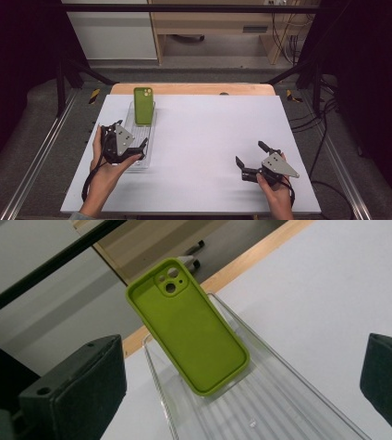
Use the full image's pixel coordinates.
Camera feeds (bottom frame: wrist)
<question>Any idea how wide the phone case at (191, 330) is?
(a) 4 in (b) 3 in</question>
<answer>(b)</answer>
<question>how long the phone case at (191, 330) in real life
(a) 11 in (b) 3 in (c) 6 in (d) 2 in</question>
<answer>(c)</answer>
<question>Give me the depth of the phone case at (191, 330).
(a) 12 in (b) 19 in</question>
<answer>(a)</answer>
